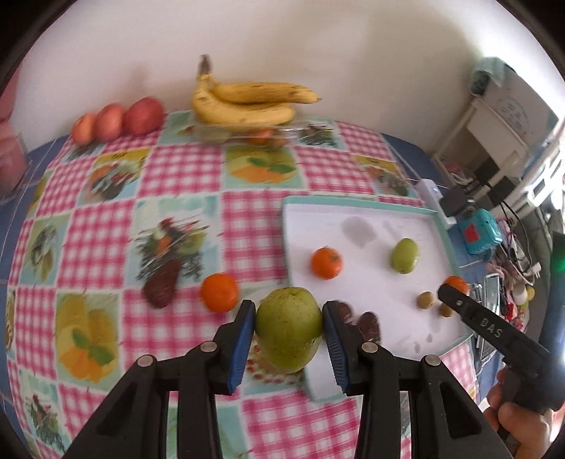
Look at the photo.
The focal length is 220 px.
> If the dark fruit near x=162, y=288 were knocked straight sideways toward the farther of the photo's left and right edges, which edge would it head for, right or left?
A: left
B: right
B
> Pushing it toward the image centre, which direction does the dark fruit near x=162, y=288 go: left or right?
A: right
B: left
A
